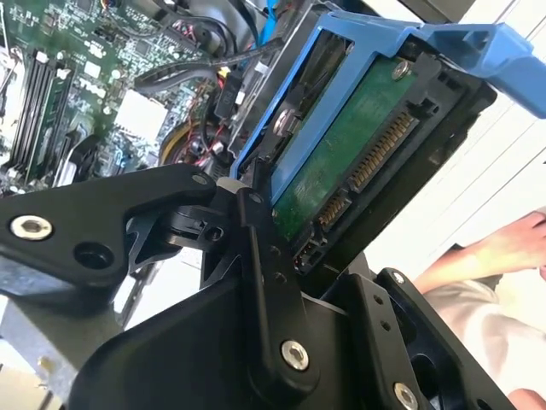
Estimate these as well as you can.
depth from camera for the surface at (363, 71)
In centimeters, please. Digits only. 11.2
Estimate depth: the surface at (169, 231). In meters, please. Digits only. 0.103
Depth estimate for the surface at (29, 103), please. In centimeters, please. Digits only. 34.8
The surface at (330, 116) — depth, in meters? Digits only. 0.119
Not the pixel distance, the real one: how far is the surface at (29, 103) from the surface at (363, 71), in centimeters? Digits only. 37.3
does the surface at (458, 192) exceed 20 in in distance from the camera No
